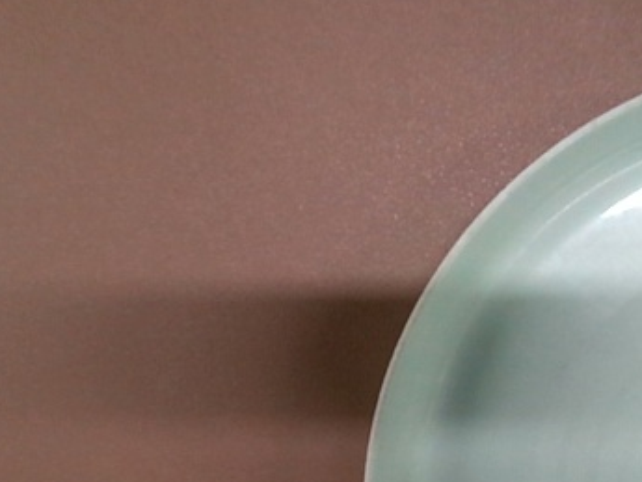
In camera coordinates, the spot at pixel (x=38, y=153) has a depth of 17.7cm.
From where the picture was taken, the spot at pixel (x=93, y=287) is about 17.4cm away.
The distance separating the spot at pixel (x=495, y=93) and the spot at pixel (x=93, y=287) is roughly 10.1cm.
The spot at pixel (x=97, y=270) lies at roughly 17.4cm from the camera.
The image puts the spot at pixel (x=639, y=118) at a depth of 14.0cm.
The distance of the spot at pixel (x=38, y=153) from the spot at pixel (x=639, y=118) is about 13.3cm.
